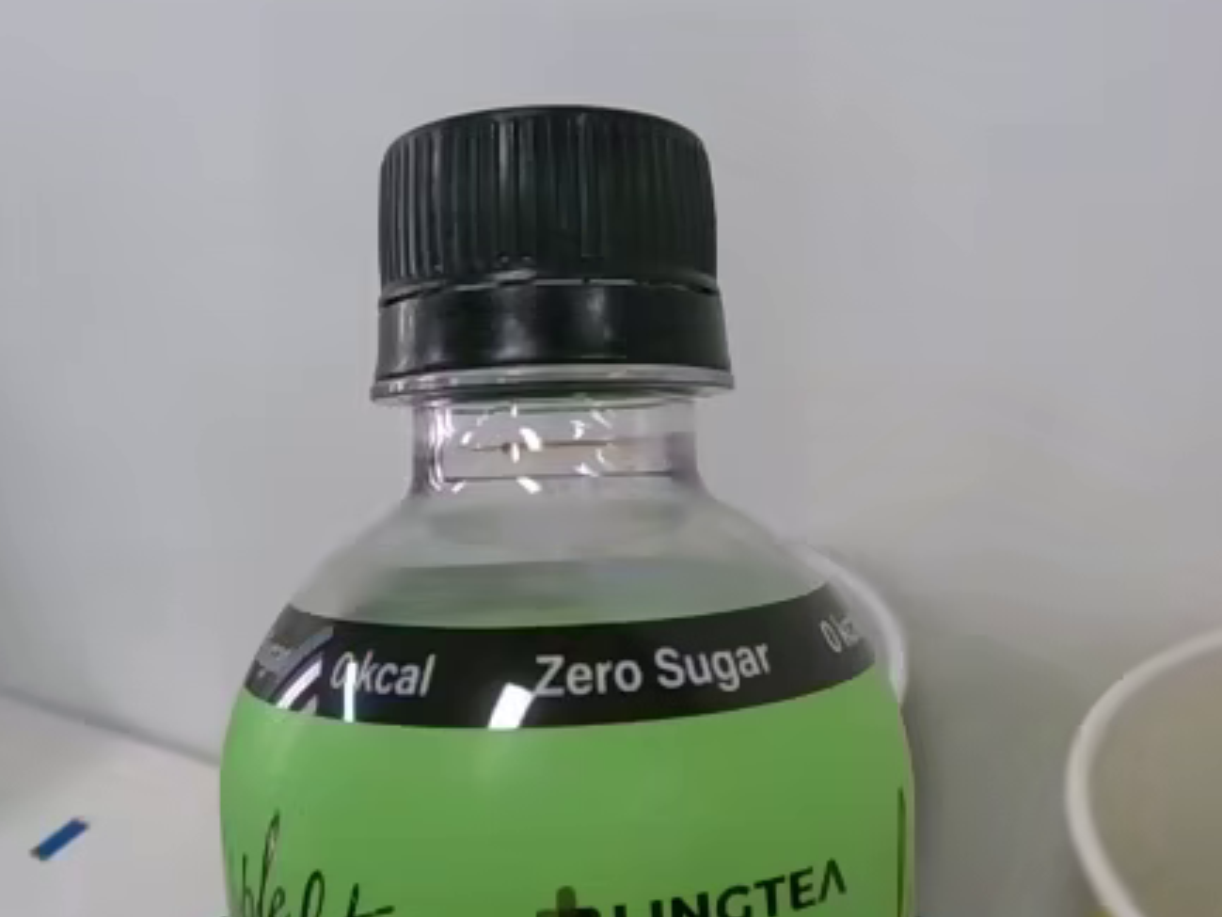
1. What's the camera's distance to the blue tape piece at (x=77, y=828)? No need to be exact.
approx. 72 cm
